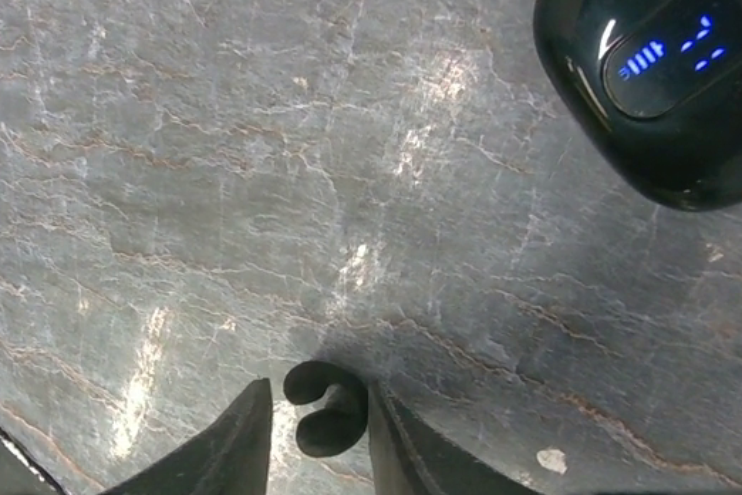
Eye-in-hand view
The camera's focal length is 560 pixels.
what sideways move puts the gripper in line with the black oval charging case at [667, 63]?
Right 5.5 cm.
